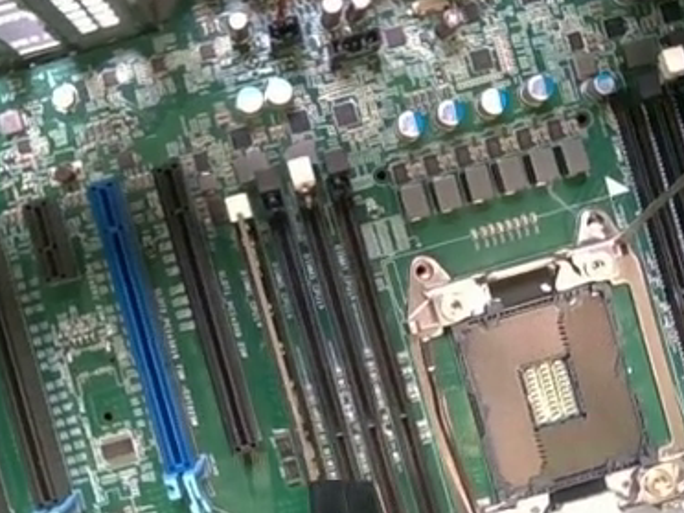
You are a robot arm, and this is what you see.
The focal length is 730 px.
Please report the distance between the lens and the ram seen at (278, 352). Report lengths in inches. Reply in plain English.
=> The z-distance from the camera to the ram seen at (278, 352) is 8.8 inches.
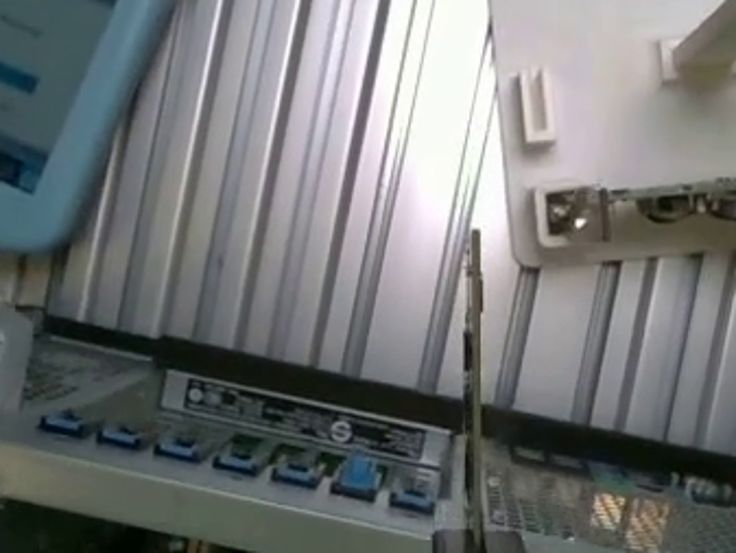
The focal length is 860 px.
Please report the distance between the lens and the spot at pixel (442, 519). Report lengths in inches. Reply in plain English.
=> The z-distance from the camera to the spot at pixel (442, 519) is 11.3 inches.
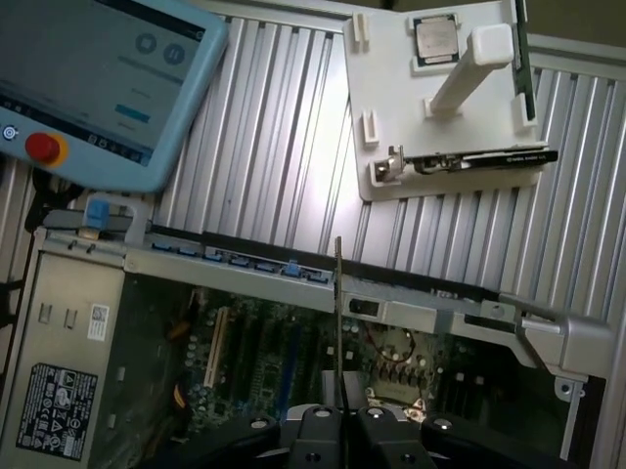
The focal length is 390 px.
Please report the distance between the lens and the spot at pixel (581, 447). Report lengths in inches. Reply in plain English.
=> The z-distance from the camera to the spot at pixel (581, 447) is 10.1 inches.
